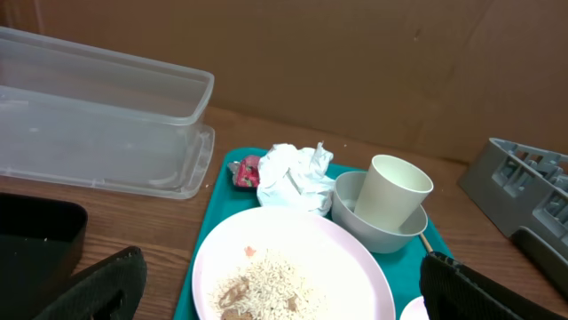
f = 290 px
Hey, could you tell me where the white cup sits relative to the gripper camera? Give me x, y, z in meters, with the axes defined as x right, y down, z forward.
(0.110, 0.036, 0.327)
